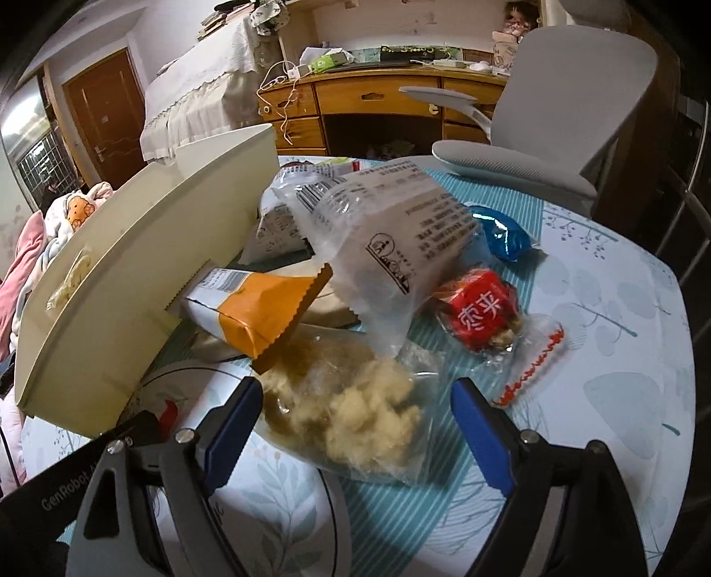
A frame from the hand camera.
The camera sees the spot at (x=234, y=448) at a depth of 7.8 cm.
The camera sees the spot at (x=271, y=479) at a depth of 11.8 cm.
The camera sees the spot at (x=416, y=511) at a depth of 10.2 cm.
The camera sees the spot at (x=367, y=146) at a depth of 125.9 cm.
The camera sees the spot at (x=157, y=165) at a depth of 27.4 cm.
